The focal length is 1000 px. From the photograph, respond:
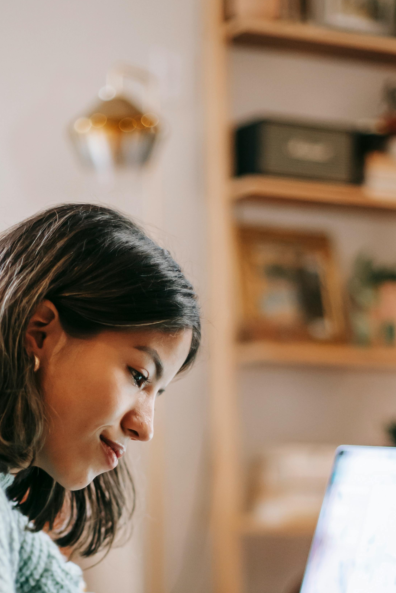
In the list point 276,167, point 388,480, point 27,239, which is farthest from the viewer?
point 276,167

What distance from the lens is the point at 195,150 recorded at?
10.2 feet

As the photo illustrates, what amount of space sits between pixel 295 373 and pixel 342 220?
526 millimetres

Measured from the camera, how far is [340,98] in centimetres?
336

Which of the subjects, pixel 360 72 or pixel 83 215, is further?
pixel 360 72

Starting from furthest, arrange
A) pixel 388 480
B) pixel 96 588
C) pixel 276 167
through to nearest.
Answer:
pixel 276 167 → pixel 96 588 → pixel 388 480

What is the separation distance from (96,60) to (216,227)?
0.60 meters

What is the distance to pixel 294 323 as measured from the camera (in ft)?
9.92

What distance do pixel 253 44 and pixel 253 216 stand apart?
0.53 metres

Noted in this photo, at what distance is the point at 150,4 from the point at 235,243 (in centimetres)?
77

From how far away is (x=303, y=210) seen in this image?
126 inches

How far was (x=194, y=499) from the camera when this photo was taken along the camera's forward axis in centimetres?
298

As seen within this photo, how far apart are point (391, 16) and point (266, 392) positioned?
1.31 m

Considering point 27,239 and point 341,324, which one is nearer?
point 27,239

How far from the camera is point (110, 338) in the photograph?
3.02ft

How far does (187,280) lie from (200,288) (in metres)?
2.03

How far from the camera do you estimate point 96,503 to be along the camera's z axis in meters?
1.22

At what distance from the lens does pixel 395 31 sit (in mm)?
3367

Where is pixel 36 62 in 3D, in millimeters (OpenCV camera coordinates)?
(-460, -665, 2920)

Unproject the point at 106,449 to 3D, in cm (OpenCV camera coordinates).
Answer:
(-9, 15, 97)

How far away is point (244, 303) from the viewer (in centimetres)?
298

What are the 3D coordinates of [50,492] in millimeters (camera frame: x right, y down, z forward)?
(-167, 222, 1120)

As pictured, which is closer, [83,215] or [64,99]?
[83,215]
